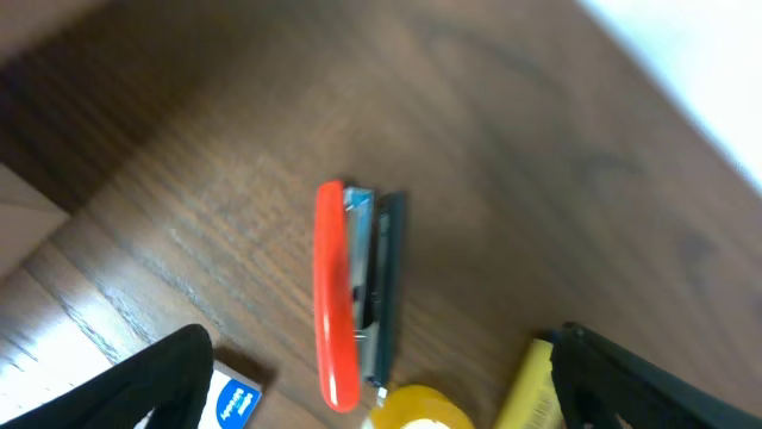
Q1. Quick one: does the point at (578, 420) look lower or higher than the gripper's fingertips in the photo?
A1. Lower.

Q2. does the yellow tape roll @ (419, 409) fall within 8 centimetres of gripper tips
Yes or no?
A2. No.

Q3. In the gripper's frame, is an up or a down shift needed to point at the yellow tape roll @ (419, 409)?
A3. Down.

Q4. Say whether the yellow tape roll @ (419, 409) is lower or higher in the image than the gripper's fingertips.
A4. Lower.

